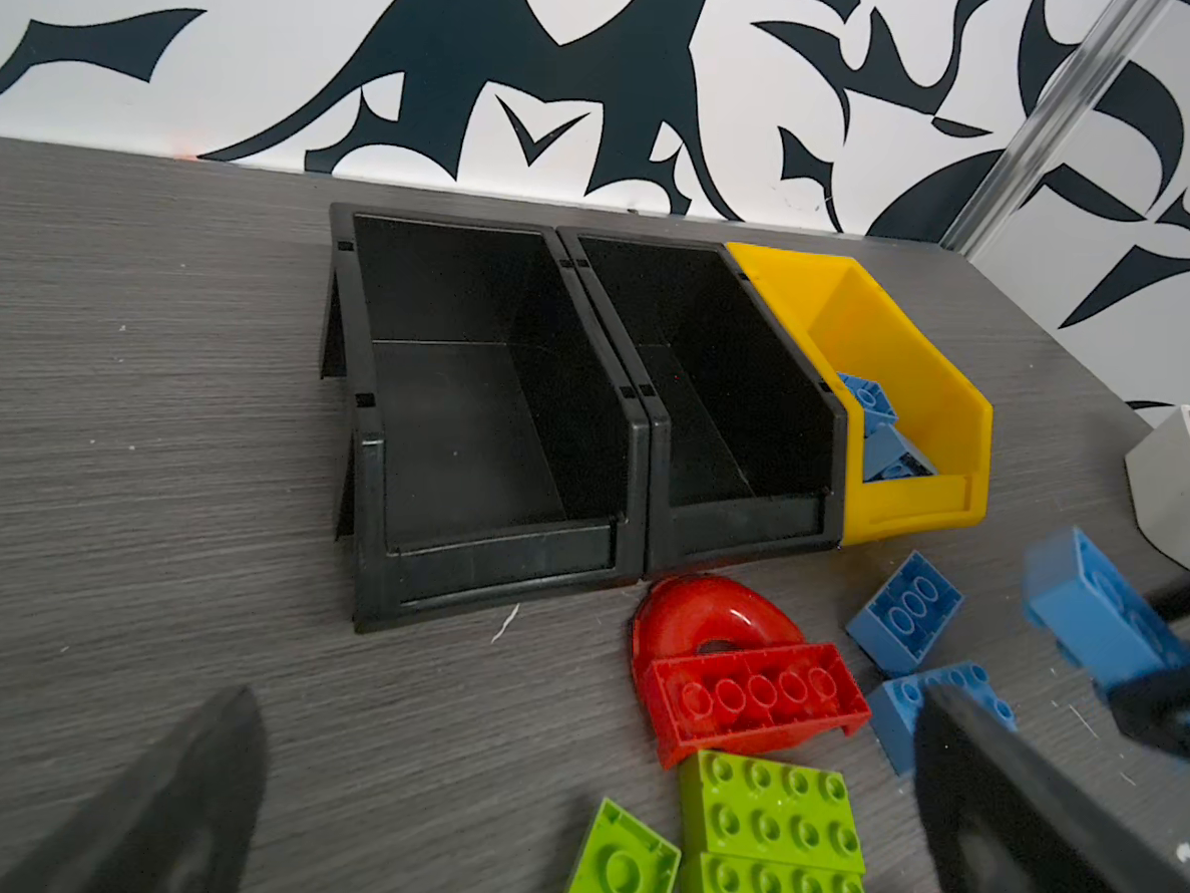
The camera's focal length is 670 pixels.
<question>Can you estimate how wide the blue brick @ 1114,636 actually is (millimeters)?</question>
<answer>31 millimetres.</answer>
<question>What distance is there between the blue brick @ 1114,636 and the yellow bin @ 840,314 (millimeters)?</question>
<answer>287 millimetres.</answer>
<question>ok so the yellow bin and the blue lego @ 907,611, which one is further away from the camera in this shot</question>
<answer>The yellow bin.</answer>
